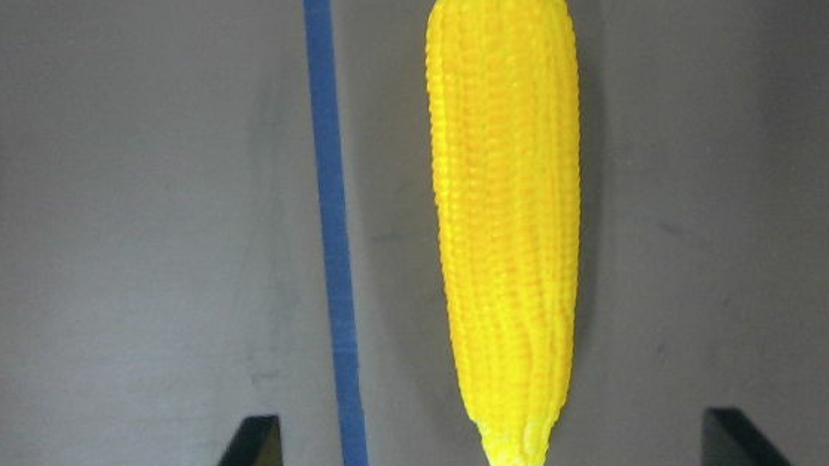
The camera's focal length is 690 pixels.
Q: Move the jaws to point at the corn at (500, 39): how far each way?
A: right by 8 mm, up by 97 mm
Q: Tell me the along-axis distance from the gripper's tips to the corn.
A: 67 mm
